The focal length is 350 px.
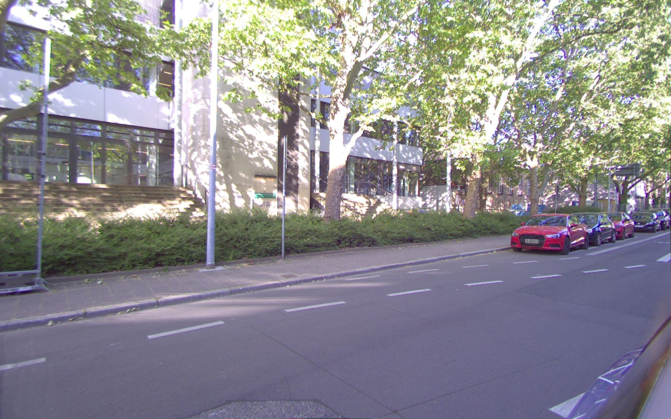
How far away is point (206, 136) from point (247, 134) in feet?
6.51

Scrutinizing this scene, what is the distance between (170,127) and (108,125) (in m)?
5.37

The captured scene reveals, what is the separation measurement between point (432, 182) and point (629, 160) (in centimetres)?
2186

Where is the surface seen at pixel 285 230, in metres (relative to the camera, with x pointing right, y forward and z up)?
(-1.24, 9.37, -0.66)

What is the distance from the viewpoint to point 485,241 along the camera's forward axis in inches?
587

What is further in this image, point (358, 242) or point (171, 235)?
point (358, 242)

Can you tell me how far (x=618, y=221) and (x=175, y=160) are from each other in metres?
22.8

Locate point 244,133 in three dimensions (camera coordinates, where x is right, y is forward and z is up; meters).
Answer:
(-4.31, 17.33, 3.47)

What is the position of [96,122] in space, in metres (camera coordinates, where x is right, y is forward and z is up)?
(-11.90, 17.61, 4.08)

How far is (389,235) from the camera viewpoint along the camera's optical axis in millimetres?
12568

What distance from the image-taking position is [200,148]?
54.2 ft

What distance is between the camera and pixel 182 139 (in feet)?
57.4

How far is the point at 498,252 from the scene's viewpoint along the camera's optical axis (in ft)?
40.3

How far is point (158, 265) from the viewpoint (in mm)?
7626

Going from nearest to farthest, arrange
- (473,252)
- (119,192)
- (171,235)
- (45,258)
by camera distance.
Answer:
(45,258), (171,235), (473,252), (119,192)

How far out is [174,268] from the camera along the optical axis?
7645mm

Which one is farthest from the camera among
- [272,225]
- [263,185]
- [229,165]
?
[263,185]

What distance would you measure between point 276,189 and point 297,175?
1.58m

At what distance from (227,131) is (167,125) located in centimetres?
507

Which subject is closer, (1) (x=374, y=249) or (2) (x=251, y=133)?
(1) (x=374, y=249)

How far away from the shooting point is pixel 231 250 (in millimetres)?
8806

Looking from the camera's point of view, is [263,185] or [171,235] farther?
[263,185]

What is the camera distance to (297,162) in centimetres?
1938
